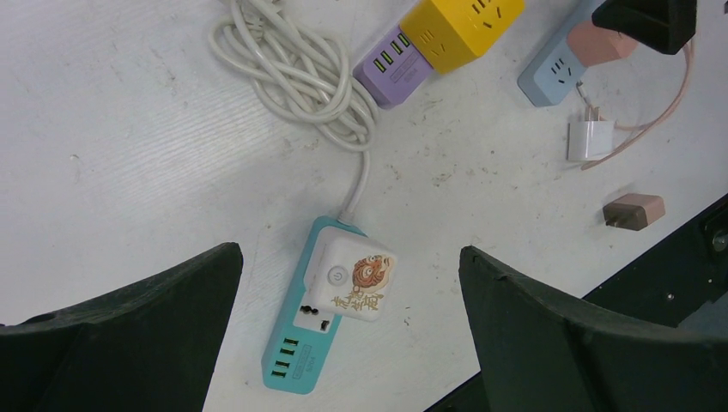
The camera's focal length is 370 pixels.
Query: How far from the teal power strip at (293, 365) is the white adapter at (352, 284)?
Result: 118 mm
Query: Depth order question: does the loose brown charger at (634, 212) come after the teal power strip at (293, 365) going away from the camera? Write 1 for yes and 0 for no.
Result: 1
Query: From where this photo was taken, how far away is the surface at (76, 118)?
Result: 284 mm
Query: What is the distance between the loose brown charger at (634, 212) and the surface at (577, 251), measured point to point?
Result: 74 mm
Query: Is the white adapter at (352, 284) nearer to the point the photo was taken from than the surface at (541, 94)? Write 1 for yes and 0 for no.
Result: 1
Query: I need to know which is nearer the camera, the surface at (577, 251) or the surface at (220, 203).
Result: The surface at (220, 203)
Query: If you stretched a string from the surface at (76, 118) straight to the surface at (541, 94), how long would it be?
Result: 414 mm
